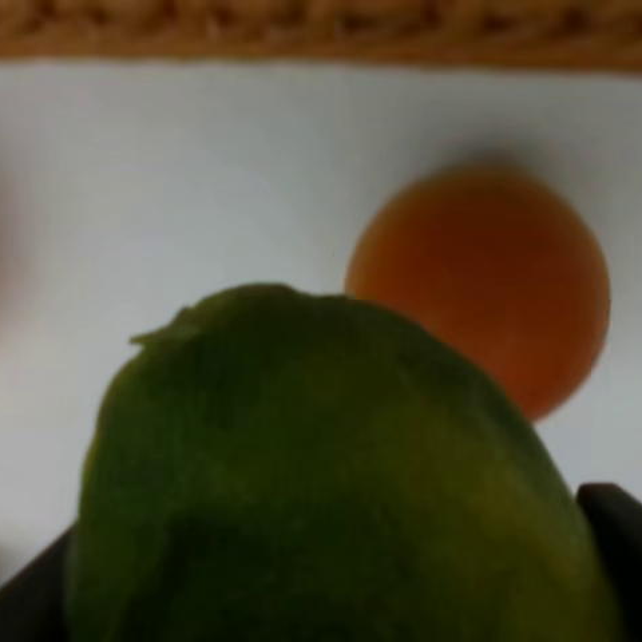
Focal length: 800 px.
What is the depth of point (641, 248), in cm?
22.0
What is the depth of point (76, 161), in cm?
22.7
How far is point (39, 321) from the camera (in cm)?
24.3
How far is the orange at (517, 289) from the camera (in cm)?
19.8
